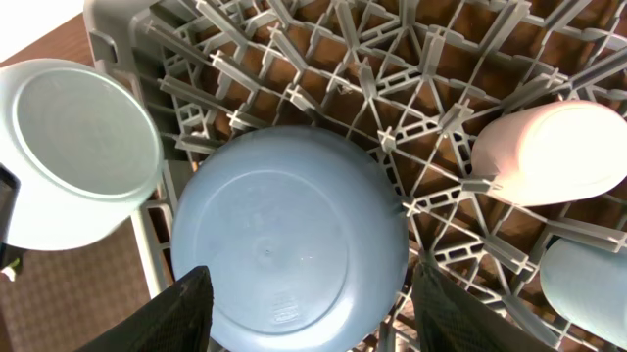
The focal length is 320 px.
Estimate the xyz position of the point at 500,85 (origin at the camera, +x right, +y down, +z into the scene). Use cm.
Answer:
(16.7, -7.8, 27.7)

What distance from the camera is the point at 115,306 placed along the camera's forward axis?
0.385 m

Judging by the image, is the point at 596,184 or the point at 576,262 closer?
the point at 596,184

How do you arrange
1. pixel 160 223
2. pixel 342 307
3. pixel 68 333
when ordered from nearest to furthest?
pixel 342 307, pixel 160 223, pixel 68 333

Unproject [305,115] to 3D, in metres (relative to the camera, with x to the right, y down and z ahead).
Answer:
(-0.005, -0.059, 0.320)

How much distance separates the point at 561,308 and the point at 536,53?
0.206m

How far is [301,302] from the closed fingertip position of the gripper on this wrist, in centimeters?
13.8

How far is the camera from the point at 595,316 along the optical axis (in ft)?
0.653

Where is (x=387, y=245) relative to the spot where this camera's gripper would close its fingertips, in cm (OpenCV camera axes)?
(5.5, 1.6, 12.9)

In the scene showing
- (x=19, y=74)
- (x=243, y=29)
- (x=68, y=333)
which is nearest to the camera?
(x=19, y=74)

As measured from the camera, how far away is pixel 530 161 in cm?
18.2

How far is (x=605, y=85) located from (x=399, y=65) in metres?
0.162

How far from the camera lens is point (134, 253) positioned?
0.380 m

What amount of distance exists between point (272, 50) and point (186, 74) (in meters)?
0.110

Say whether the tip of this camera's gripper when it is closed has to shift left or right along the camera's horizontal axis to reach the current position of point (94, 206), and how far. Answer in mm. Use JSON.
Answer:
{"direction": "left", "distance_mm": 121}

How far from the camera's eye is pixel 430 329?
79mm

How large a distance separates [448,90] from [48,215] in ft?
1.002

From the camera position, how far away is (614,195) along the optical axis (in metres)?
0.256

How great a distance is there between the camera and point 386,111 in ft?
0.985

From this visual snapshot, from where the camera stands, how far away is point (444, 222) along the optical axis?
0.931 ft

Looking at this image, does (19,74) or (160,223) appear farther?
(160,223)

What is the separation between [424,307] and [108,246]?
16.63 inches

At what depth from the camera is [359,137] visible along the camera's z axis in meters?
0.305

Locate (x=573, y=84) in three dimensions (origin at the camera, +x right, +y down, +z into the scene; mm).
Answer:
(213, -73, 254)

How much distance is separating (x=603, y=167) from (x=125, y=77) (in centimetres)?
37.1

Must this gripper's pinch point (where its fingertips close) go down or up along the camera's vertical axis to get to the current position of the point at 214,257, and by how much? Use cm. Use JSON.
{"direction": "down", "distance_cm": 2.7}
